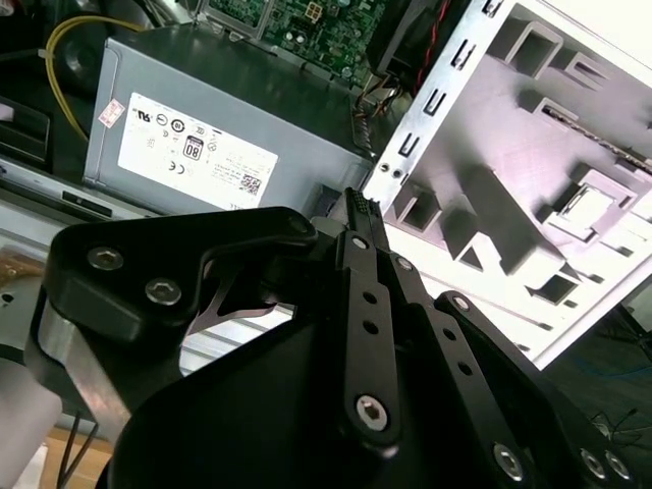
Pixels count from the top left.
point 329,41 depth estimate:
309mm
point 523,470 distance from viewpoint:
64mm
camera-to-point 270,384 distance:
70mm
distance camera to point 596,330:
1592mm
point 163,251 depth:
85mm
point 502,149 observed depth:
360mm
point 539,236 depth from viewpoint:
262mm
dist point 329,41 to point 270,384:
299mm
